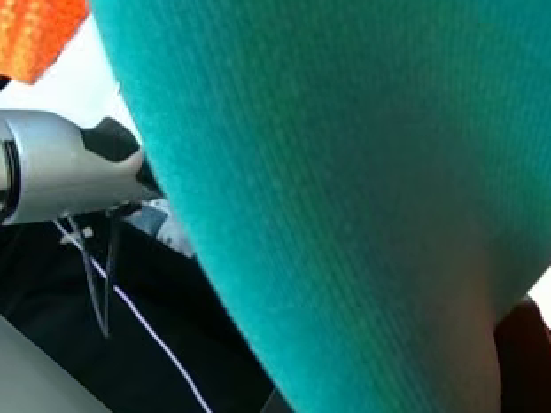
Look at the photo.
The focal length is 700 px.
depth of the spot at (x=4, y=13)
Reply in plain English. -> Approximately 72 millimeters.
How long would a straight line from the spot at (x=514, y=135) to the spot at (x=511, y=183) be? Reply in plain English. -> About 5 millimeters.
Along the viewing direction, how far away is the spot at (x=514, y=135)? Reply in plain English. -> The spot at (x=514, y=135) sits about 59 millimeters away.
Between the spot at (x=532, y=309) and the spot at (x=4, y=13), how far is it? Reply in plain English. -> ~62 millimeters
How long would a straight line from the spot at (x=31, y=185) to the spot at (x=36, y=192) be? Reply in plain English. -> ~7 millimeters
